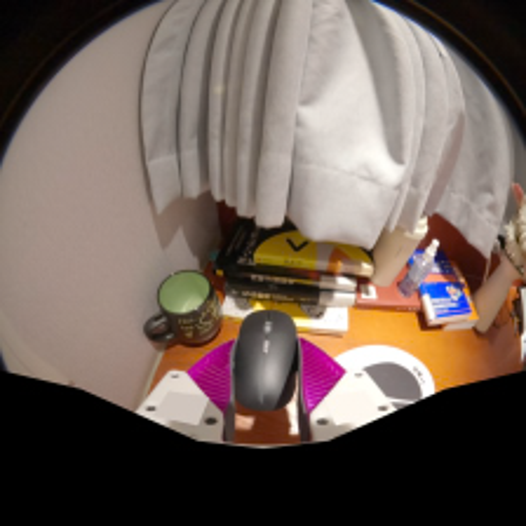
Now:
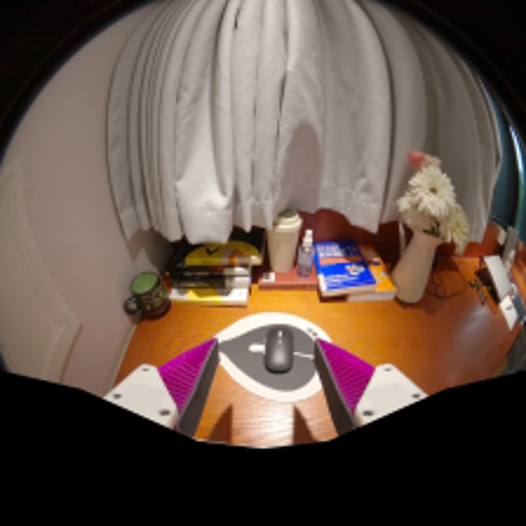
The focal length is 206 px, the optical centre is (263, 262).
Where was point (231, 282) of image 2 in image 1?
[328, 299]
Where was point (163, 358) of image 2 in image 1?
hidden
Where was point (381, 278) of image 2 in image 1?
[468, 304]
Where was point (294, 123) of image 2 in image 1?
[459, 106]
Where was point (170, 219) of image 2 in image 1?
[273, 180]
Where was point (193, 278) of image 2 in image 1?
[266, 285]
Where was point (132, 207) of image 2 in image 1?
[174, 153]
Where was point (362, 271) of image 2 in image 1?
[460, 295]
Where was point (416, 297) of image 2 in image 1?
[486, 326]
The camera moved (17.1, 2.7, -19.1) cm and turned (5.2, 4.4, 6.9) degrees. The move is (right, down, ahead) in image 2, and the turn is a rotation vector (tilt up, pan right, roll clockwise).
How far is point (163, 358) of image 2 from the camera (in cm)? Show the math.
Same point in image 1: hidden, so can't triangulate
Depth by eye ≈ 38.9 cm
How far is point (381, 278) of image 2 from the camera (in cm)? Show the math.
Same point in image 1: (468, 304)
Lens distortion: too large to triangulate
Depth by eye ≈ 51.7 cm
